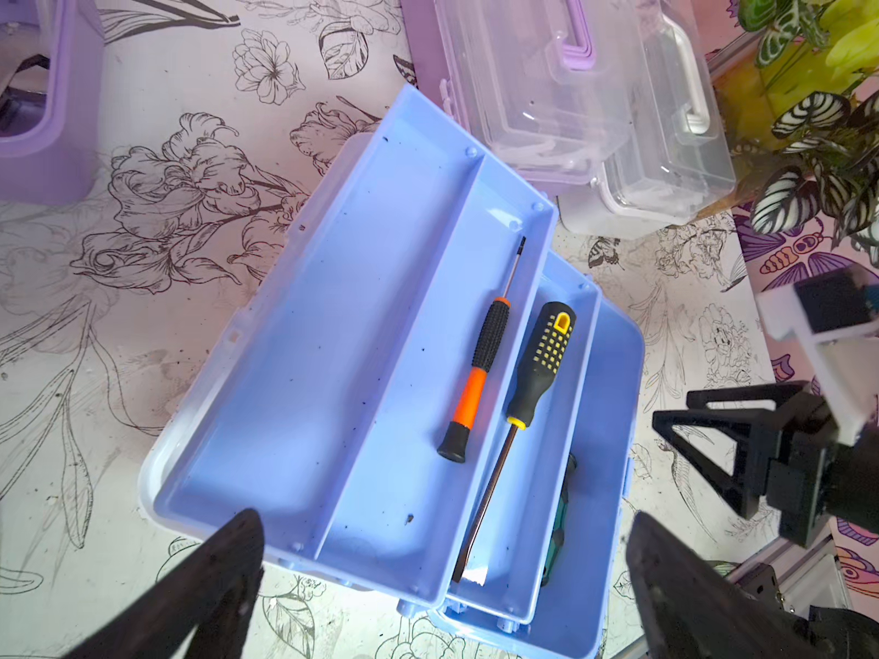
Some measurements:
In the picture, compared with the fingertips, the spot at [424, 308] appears higher.
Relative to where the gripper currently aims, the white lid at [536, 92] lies 0.073 metres right and 0.110 metres up.
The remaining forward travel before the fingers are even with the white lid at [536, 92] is 0.298 metres.
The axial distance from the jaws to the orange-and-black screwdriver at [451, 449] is 0.089 metres.
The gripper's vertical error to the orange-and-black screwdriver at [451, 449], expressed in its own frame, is 0.060 metres down.
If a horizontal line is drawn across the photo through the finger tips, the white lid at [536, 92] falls above it.
